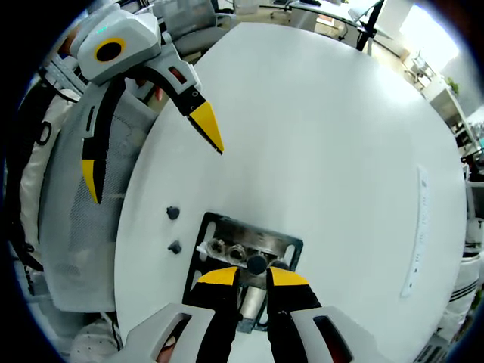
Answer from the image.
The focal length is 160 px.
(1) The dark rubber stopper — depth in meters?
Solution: about 0.140 meters
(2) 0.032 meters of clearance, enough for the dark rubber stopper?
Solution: yes
